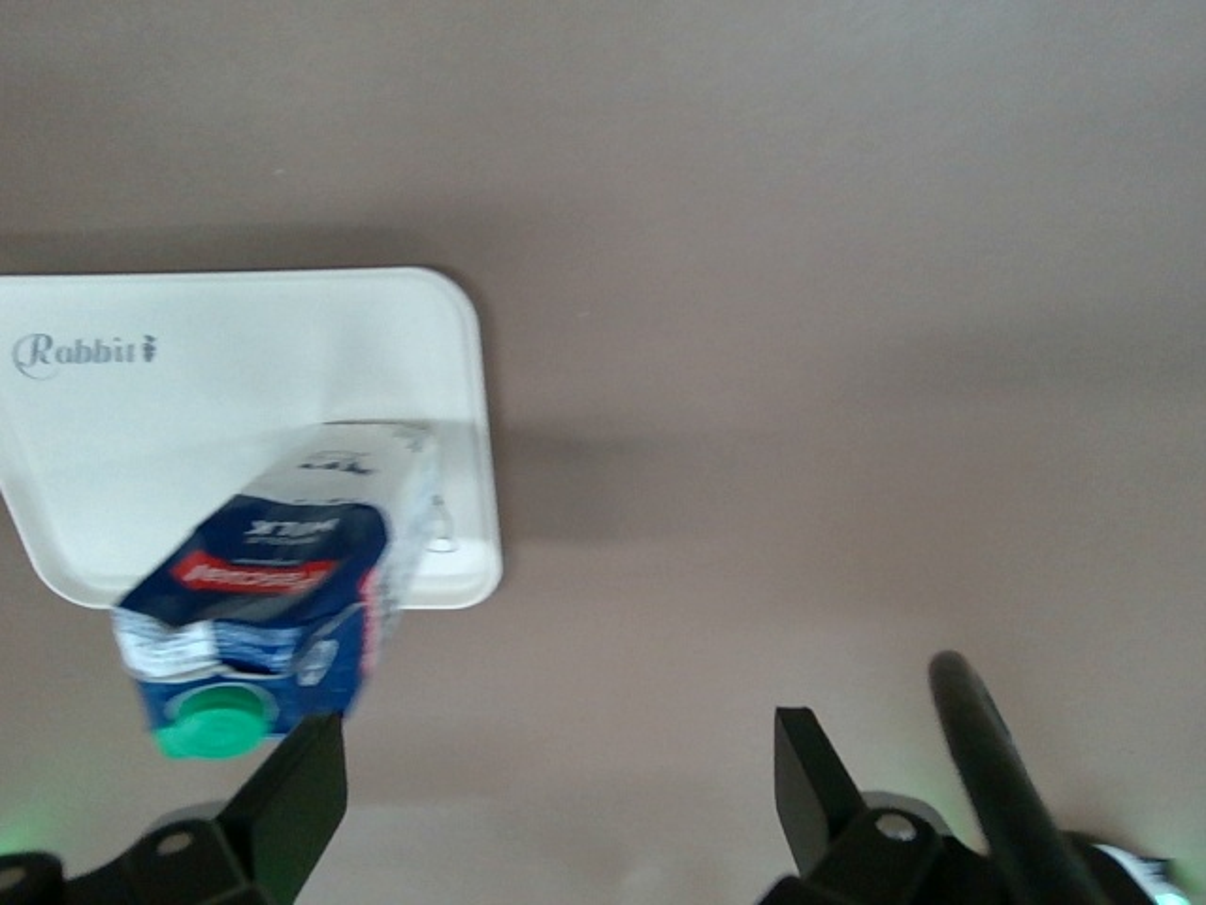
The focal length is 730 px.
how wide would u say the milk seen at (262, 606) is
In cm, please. Something like 9.7cm.
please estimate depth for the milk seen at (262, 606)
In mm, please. The milk seen at (262, 606) sits about 255mm away.
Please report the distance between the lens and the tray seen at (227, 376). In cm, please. 41.2cm.
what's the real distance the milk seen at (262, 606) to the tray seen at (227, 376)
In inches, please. Around 8.2in.
